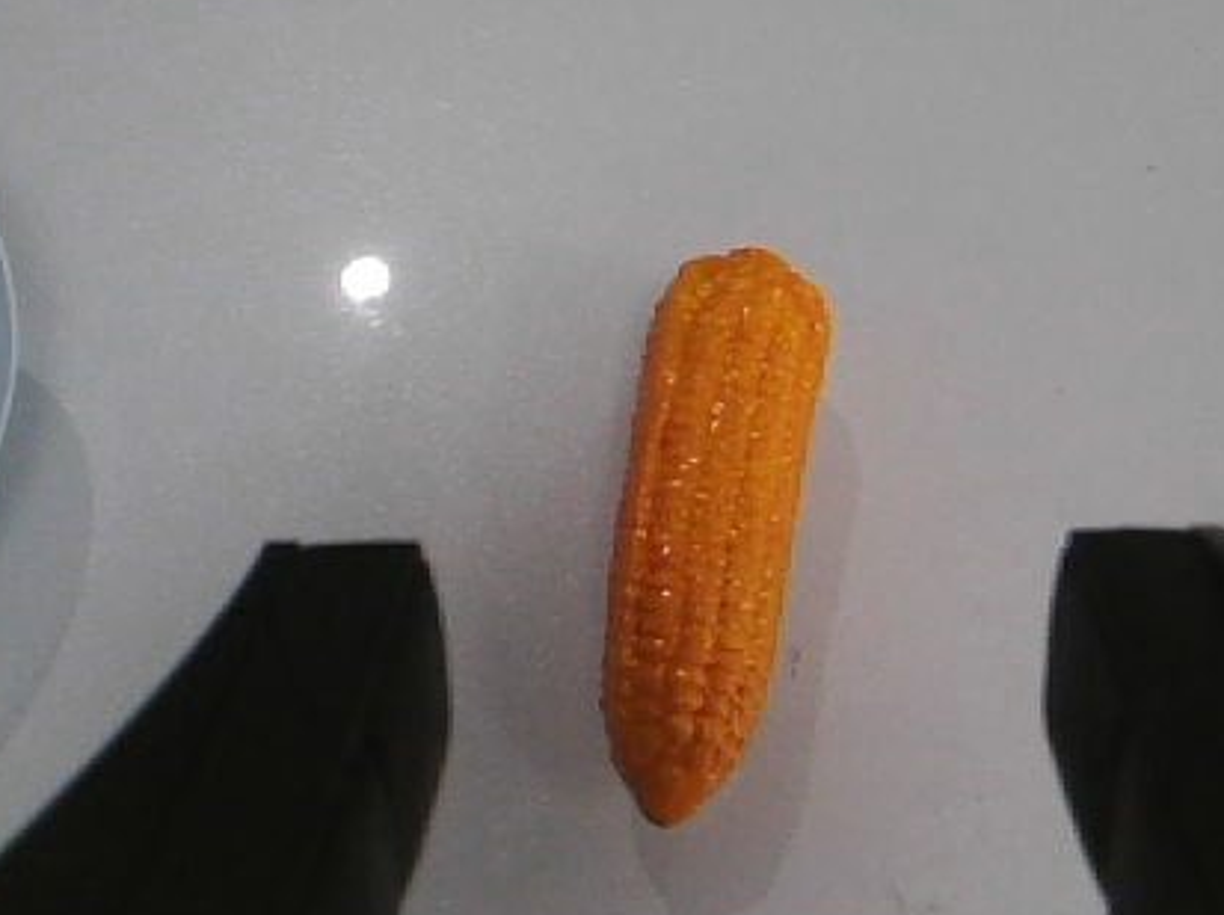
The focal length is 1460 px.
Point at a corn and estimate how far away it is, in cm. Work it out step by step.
Position in the image: (742, 327)
Edges: (657, 821), (753, 249)
Size in pixels = √((753 − 657)² + (821 − 249)²) = 580 px
Real size ≈ 13.7 cm
Depth = focal length × real size ÷ size in pixels = 1460 × 13.7 ÷ 580 = 34.5 cm
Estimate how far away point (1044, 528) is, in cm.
37.7
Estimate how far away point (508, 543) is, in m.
0.368
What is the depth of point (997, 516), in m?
0.378
